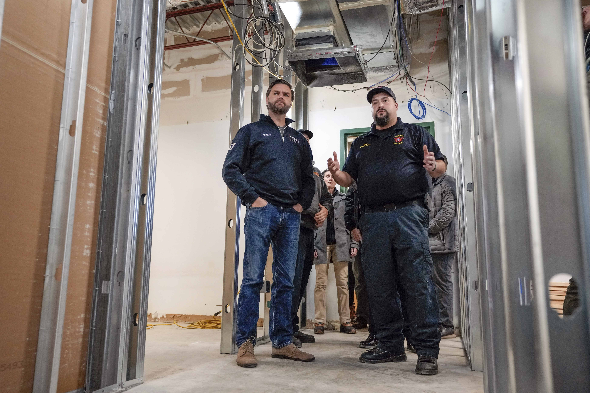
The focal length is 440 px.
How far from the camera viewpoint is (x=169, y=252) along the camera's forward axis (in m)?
5.36

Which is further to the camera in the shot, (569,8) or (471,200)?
(471,200)

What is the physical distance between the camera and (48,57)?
1.77m

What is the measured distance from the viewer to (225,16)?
5566 mm

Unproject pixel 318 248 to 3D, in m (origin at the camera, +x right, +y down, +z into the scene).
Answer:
(0.23, 0.50, 4.32)

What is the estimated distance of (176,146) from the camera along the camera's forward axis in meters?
5.54

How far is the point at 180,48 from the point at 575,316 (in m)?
6.06

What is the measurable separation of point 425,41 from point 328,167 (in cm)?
270

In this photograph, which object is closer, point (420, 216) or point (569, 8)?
point (569, 8)

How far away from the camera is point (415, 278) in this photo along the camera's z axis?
8.27ft

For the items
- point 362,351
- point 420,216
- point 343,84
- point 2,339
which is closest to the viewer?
point 2,339

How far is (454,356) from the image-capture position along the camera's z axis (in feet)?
9.70

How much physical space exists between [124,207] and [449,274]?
117 inches

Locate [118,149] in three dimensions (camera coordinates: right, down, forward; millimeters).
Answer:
(-828, -221, 2087)

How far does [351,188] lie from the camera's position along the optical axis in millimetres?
3814

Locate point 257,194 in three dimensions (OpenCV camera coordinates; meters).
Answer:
(-0.23, -0.01, 2.74)

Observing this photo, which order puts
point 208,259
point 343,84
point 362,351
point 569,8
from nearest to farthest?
point 569,8 < point 362,351 < point 343,84 < point 208,259

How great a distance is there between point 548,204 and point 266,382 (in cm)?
183

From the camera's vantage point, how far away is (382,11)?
3587 mm

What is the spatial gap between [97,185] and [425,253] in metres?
1.77

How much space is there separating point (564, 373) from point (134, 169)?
6.38 feet

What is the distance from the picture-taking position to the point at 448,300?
12.8 ft

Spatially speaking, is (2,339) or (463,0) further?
(463,0)
